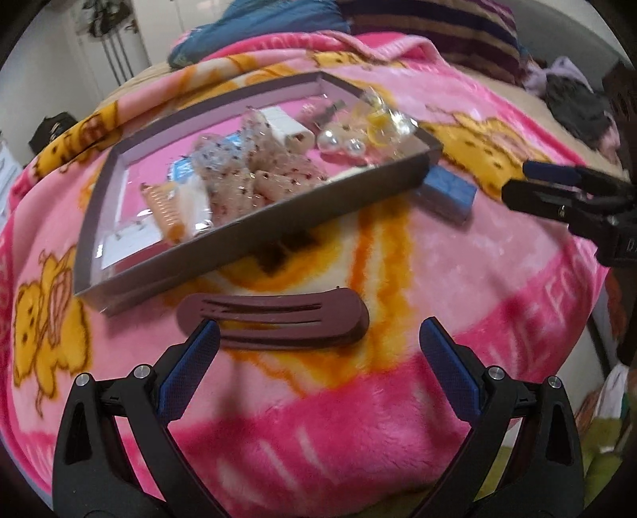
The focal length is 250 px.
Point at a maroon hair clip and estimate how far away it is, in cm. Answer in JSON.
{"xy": [275, 319], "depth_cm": 12.9}
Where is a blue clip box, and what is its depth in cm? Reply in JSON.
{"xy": [448, 191], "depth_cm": 15.5}
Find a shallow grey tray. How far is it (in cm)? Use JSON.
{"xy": [255, 243], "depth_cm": 15.4}
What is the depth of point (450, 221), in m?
0.170
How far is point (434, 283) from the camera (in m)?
0.147
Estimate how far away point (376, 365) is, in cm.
12.1
